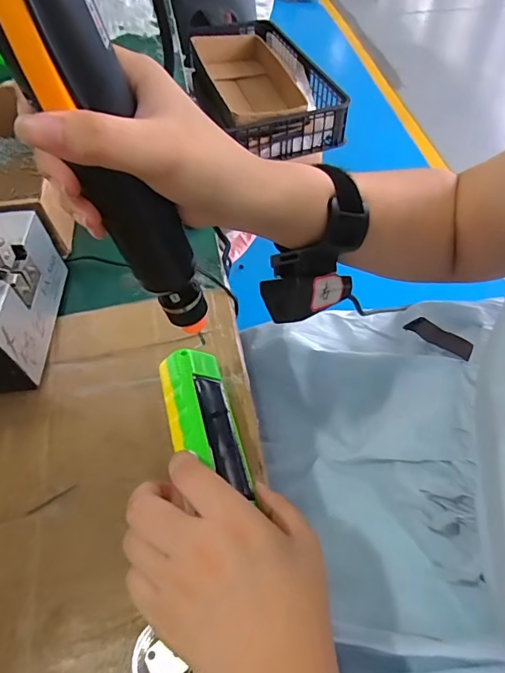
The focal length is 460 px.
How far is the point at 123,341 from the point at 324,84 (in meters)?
1.11

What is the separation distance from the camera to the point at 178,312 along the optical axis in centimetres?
30.4

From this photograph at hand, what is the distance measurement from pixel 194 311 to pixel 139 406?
0.367ft

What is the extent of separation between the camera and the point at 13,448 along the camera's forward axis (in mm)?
373

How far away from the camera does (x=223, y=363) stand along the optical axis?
394 millimetres

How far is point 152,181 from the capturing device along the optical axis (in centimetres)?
20.6

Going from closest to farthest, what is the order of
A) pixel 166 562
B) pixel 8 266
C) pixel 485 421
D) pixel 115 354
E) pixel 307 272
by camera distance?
pixel 485 421 → pixel 166 562 → pixel 307 272 → pixel 8 266 → pixel 115 354

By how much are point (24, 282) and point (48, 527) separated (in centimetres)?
17.5

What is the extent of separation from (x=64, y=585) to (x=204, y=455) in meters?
0.12

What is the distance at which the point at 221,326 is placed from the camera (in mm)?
418

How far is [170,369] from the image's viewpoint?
35.4 centimetres

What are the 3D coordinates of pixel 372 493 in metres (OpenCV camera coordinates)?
(0.113, 0.137, 0.418)

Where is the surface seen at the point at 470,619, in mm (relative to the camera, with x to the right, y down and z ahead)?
(160, 199, 332)

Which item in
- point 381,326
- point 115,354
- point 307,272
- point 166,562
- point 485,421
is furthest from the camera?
point 381,326

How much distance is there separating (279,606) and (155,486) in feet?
0.30

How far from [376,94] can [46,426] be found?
2419 mm

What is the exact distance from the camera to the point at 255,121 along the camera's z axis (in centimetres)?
109.7

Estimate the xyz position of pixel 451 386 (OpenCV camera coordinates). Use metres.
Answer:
(0.180, 0.041, 0.391)

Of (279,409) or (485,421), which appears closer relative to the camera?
(485,421)

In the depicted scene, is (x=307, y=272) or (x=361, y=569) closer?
(x=307, y=272)

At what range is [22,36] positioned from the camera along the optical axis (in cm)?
16.3

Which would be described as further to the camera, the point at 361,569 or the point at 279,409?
the point at 279,409

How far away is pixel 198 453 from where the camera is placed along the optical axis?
1.033 feet
